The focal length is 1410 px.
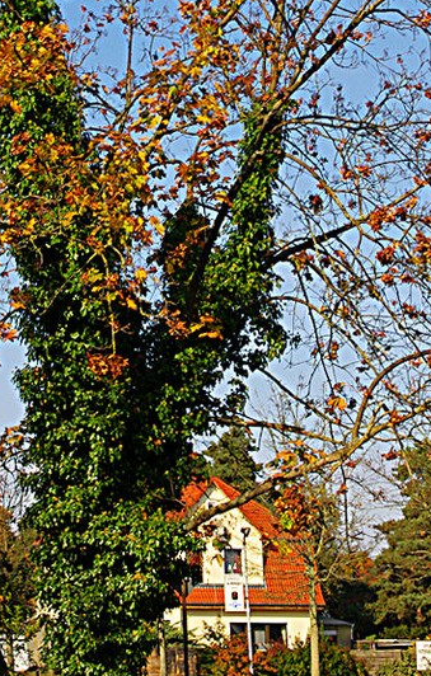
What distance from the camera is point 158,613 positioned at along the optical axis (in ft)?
61.0

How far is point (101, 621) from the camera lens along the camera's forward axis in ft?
59.8

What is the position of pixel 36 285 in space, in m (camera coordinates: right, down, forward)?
(-2.41, -0.71, 18.95)

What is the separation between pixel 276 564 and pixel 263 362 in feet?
134

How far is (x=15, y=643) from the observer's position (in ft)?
83.9

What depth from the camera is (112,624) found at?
18230mm

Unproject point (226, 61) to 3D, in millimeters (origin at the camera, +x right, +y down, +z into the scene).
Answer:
(140, -3350, 16961)

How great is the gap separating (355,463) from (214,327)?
8.67ft

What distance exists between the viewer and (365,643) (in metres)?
59.6

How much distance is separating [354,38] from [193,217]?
10.7 ft

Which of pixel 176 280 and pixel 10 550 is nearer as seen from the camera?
pixel 176 280

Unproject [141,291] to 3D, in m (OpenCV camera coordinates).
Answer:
(-0.93, -0.59, 17.83)

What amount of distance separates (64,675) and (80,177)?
21.1 ft

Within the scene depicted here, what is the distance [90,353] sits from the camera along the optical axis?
18422 millimetres

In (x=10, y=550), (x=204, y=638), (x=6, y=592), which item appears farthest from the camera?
(x=204, y=638)

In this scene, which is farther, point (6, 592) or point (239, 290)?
point (6, 592)

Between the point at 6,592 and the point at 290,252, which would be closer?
the point at 290,252

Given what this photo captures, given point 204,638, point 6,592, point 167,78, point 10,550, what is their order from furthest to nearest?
point 204,638 → point 10,550 → point 6,592 → point 167,78

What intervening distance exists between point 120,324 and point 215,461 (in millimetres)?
3844

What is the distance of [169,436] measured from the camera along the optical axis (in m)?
18.8

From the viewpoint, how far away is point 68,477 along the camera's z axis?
1860cm

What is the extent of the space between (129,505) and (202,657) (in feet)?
108

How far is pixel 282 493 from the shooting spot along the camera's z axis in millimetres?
18373
